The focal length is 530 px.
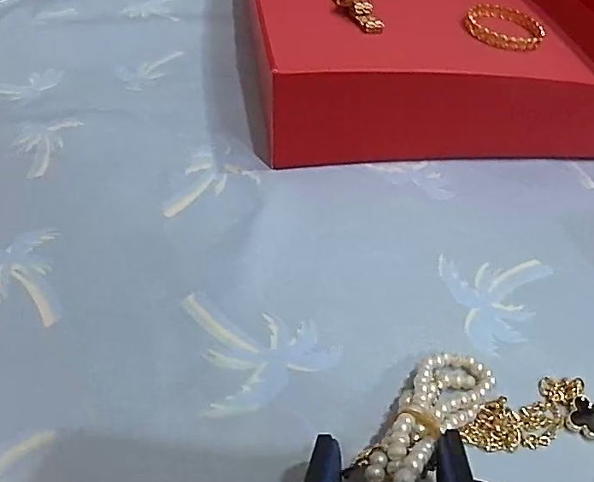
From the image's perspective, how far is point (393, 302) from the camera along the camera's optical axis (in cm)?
16.9

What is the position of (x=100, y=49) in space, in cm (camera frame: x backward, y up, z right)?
(-31.9, 12.9, -13.4)

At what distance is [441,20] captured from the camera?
33.8cm

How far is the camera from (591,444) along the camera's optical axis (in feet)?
0.420

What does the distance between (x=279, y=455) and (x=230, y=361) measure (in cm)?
3.3

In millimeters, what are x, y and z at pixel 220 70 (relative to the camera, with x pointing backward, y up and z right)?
(-294, 99, -47)

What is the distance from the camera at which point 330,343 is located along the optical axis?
157mm

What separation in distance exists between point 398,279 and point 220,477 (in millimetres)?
90

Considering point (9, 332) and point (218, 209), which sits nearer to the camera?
point (9, 332)

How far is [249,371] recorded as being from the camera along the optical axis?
14.8cm

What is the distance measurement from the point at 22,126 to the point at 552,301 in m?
0.272

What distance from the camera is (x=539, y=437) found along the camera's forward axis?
0.428 ft

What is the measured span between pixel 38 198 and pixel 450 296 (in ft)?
0.573

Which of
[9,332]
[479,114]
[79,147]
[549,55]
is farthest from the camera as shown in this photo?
[549,55]

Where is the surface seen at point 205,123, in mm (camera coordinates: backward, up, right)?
(-253, 58, -46)

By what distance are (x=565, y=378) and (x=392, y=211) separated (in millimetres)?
93

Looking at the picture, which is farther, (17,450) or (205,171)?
(205,171)

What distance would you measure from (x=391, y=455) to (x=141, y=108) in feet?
0.717

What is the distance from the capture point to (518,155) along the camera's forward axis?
23.7 centimetres

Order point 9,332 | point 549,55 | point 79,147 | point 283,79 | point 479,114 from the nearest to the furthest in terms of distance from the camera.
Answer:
point 9,332 → point 283,79 → point 479,114 → point 79,147 → point 549,55

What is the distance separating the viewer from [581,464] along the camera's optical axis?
0.405 ft

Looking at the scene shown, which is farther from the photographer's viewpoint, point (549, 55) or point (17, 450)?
point (549, 55)

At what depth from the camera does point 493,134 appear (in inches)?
8.86
